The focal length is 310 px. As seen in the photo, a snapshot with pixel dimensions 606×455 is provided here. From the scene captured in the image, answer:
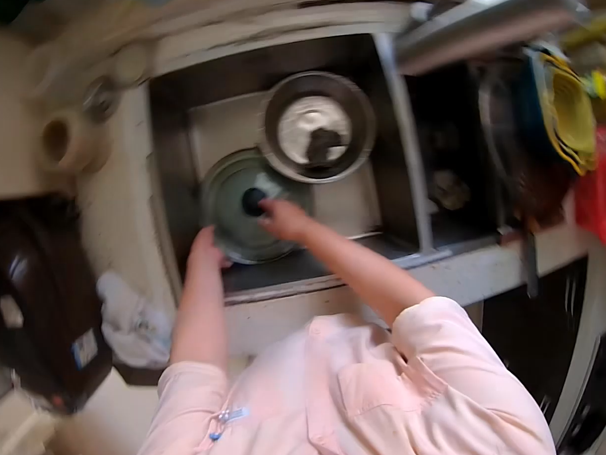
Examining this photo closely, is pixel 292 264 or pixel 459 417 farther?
pixel 292 264

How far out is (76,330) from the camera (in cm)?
34.6

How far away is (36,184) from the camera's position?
0.319m

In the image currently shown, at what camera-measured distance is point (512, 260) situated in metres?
0.489

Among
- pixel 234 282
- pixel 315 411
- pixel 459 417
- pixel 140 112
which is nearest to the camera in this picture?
pixel 459 417

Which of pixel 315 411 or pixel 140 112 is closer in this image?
pixel 315 411

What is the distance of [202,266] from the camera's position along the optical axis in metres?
0.471

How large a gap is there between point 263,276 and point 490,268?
47.0 centimetres

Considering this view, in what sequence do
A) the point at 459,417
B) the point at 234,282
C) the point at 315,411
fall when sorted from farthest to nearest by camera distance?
the point at 234,282 > the point at 315,411 > the point at 459,417

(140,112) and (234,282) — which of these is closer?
(140,112)

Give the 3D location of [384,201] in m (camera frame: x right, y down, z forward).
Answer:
(0.177, -0.055, 0.649)

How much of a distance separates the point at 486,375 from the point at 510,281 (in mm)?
387

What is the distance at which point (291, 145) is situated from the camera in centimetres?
66.1

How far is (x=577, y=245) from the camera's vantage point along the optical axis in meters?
0.503

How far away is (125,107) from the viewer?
428 mm

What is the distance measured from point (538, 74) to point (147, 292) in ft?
2.470

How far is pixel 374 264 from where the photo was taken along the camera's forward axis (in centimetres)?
37.7

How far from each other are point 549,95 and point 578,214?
34.3cm

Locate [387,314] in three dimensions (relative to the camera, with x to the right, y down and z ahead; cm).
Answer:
(10.6, 10.9, 36.0)

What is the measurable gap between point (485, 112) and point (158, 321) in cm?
65.6

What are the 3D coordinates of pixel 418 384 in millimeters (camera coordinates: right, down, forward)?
(108, 146, 242)

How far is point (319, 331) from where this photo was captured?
391mm

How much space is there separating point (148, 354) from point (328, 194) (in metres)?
0.620
